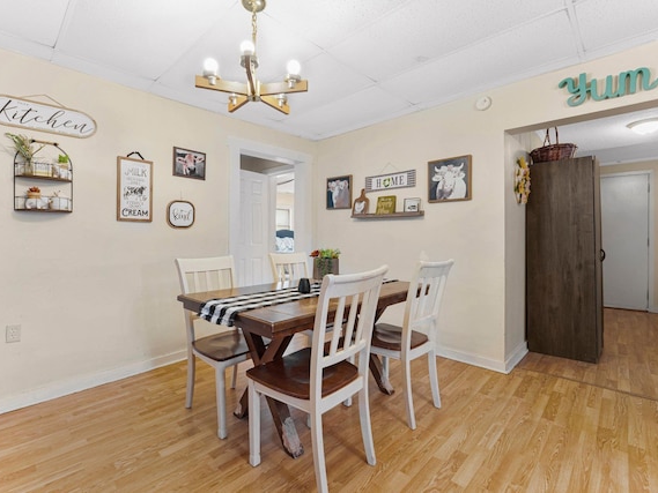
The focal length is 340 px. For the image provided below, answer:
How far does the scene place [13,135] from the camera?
83.2 inches

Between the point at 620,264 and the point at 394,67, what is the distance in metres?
4.89

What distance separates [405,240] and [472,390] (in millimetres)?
1483

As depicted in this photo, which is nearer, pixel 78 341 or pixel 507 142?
pixel 78 341

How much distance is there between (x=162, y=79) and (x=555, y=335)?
13.3 ft

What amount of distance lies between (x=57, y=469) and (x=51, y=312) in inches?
45.0

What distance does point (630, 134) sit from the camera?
4.08 meters

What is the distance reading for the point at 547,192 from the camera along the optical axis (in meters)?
3.20

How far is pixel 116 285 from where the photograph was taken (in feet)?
8.55

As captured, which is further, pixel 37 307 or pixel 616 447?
pixel 37 307

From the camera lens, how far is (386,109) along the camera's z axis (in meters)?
3.30

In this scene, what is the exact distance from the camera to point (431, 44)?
2226 millimetres

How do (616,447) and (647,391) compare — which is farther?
(647,391)

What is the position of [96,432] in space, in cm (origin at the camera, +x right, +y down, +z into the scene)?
(-134, 107, 189)

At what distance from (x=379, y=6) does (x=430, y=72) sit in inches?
35.2

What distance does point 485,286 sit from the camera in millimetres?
2943

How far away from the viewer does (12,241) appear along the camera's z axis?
214 cm

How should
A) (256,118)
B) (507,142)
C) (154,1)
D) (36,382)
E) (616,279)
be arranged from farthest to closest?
(616,279)
(256,118)
(507,142)
(36,382)
(154,1)

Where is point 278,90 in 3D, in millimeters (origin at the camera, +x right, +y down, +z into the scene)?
(-291, -881, 1884)

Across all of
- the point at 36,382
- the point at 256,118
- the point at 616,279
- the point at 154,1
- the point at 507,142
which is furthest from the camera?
the point at 616,279

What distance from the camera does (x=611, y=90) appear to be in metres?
2.33

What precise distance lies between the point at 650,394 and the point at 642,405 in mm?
263

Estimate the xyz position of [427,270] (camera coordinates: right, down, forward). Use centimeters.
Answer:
(57, 14, 198)
